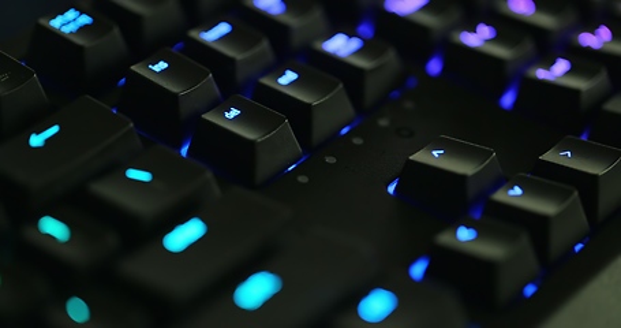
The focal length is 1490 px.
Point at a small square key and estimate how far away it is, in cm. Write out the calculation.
Pixel: (244, 141)
Endpoints: (197, 131), (300, 152)
Size in the image = sqrt((300 - 197)^2 + (152 - 131)^2) = 105 px
Real size: about 1.8 cm
Distance = focal length * real size / size in the image = 1490 * 1.8 / 105 = 25.5 cm
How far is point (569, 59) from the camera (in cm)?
28.1
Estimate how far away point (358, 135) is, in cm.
26.9
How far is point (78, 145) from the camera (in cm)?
24.2
